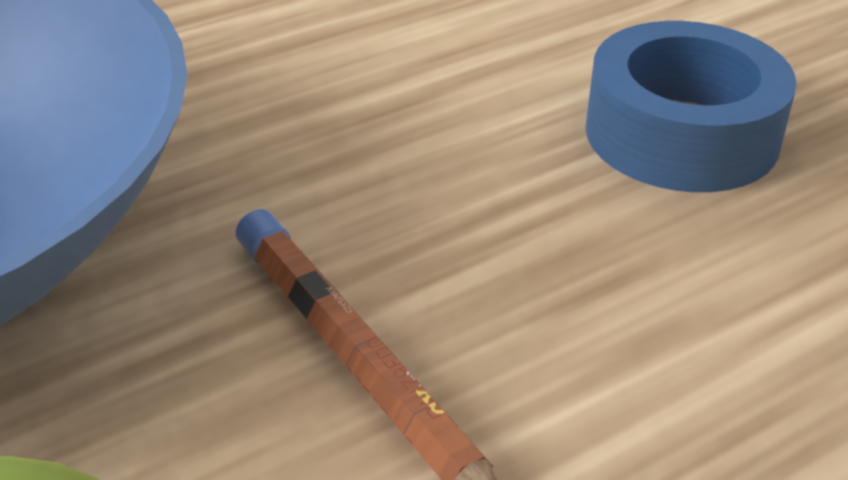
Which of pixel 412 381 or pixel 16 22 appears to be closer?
pixel 412 381

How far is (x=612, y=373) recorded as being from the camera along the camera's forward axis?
0.23 metres

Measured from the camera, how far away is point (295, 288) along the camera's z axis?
0.793ft

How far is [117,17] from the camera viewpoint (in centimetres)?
27.1

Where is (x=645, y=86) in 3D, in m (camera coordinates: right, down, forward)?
(0.057, -0.040, 0.307)

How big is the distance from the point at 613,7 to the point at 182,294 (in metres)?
0.17

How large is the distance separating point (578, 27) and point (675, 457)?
0.523ft

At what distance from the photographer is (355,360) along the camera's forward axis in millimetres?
226

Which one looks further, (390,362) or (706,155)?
(706,155)

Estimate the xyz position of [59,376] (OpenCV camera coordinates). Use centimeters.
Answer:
(-7.1, 2.7, 23.1)

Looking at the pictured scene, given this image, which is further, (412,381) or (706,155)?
(706,155)

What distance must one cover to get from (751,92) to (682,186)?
3.4cm

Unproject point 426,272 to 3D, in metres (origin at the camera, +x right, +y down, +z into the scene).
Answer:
(0.001, 0.007, 0.257)

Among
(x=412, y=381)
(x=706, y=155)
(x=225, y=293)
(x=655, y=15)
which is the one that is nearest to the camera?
(x=412, y=381)

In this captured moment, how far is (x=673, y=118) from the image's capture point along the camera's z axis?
271 mm

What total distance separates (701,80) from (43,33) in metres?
0.16

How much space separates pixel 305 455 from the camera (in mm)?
217

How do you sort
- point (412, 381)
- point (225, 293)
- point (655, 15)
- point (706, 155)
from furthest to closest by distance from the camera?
1. point (655, 15)
2. point (706, 155)
3. point (225, 293)
4. point (412, 381)

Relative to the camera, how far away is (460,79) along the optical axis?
31.9 centimetres

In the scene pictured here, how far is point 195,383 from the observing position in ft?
0.76

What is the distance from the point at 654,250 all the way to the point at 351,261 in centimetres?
6.7

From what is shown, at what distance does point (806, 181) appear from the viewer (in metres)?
0.28

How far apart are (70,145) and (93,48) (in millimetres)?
24
